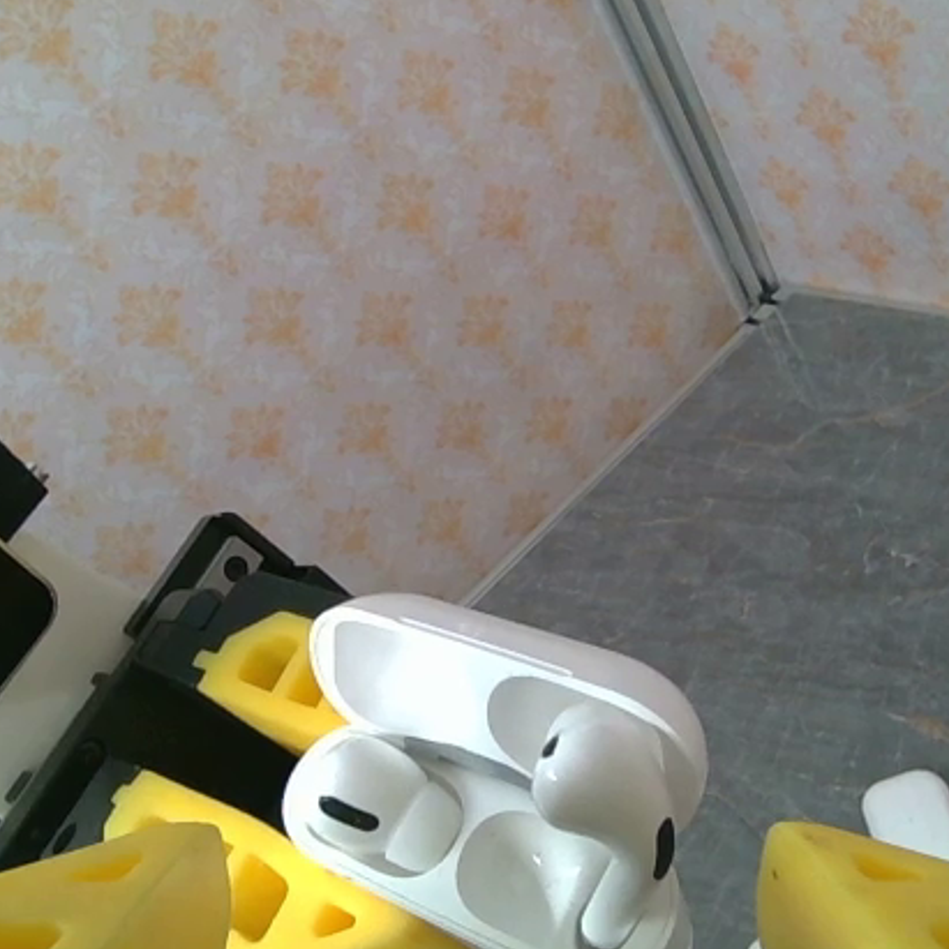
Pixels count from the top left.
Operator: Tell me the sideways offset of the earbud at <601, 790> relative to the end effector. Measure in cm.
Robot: right: 1.2 cm
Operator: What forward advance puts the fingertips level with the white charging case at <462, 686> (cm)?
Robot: 3.0 cm
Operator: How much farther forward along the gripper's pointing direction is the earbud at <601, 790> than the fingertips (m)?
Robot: 0.009 m
